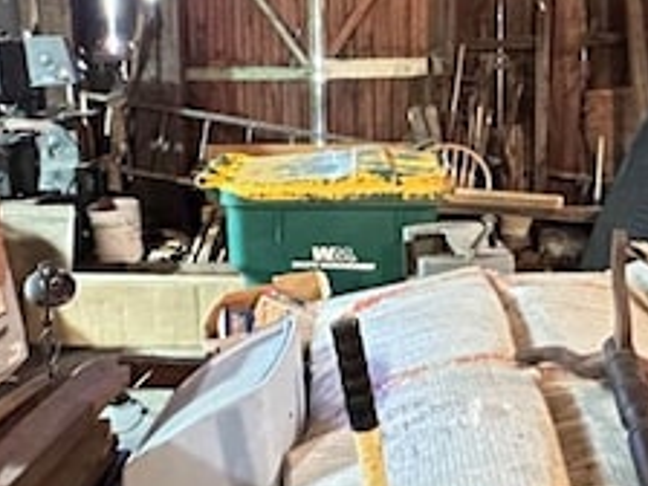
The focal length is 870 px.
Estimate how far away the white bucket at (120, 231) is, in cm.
449.2
